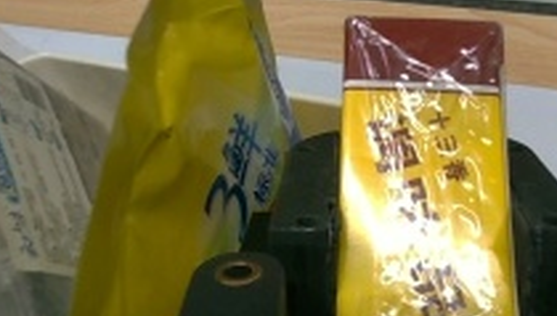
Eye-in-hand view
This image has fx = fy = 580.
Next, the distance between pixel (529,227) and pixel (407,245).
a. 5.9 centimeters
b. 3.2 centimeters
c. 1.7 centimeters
c.
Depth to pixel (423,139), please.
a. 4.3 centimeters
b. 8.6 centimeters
b.
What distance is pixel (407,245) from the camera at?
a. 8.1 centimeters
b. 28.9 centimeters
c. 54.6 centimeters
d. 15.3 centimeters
a.
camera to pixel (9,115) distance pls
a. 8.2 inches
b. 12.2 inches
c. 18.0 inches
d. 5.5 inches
a.
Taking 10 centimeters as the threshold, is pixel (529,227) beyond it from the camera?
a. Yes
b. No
b.
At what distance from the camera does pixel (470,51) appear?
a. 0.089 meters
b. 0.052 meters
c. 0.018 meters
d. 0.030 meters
a.
